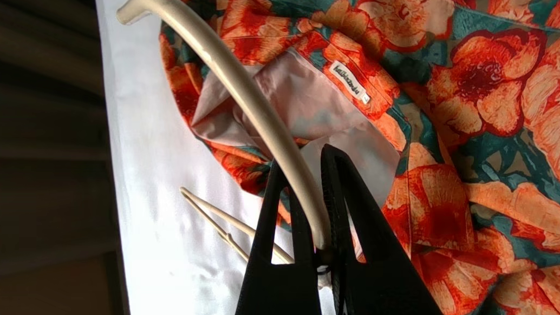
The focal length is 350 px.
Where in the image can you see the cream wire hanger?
(235, 83)

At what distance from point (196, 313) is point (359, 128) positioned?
0.307m

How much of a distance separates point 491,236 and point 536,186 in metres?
0.059

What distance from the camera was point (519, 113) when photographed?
283mm

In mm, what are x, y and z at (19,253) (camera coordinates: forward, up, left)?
(1075, -300, 817)

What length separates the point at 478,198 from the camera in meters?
0.307

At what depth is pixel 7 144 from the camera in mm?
1111

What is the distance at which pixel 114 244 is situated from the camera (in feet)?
4.258

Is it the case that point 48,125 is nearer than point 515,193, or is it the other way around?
point 515,193

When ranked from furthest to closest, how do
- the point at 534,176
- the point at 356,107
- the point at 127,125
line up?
1. the point at 127,125
2. the point at 356,107
3. the point at 534,176

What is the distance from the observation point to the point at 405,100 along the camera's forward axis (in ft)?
1.103

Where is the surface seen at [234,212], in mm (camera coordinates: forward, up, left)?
(434, -68, 57)

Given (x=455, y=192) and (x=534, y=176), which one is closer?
(x=534, y=176)

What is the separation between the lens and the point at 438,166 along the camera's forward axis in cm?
31.1

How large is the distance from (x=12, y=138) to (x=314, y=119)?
1159 millimetres

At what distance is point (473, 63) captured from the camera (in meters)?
0.325

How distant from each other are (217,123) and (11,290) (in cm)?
106.9

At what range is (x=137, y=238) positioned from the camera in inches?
19.10
